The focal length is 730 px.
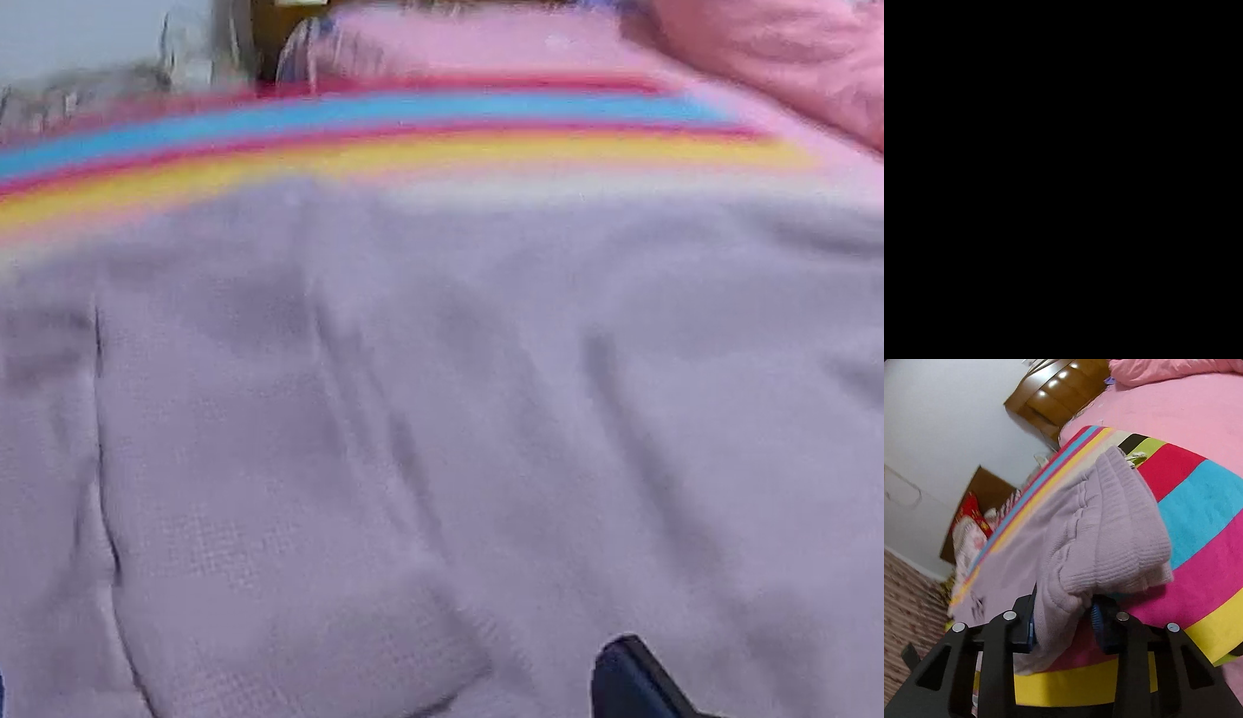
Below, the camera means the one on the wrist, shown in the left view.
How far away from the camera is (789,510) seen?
0.19 meters

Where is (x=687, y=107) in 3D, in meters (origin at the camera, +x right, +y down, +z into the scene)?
(0.216, -0.216, 0.578)

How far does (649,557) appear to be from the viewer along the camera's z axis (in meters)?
0.17

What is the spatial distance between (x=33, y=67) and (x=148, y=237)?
1413 mm

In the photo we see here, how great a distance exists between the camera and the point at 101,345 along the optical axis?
17.8 centimetres

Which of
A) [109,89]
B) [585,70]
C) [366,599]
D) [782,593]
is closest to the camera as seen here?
[366,599]

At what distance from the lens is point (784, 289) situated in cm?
29.1

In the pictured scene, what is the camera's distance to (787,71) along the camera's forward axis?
1.00 metres

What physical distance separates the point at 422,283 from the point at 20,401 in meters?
0.14

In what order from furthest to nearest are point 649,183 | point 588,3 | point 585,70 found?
point 588,3, point 585,70, point 649,183

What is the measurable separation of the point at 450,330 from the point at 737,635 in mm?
130

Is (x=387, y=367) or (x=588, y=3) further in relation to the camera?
(x=588, y=3)

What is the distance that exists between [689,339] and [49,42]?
1.53m

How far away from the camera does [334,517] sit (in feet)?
0.47

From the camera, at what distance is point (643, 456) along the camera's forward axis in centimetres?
19.7

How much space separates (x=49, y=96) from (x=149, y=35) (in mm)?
295

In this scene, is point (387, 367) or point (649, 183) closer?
point (387, 367)

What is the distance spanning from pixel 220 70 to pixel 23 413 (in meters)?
1.28

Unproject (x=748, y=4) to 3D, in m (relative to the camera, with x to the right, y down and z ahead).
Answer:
(0.538, -0.602, 1.054)

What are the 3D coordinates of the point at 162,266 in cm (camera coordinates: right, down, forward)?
(-9.4, -3.3, 23.5)

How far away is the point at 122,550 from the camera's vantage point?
5.29 inches

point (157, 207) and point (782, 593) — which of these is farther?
point (157, 207)

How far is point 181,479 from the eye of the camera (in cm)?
14.9
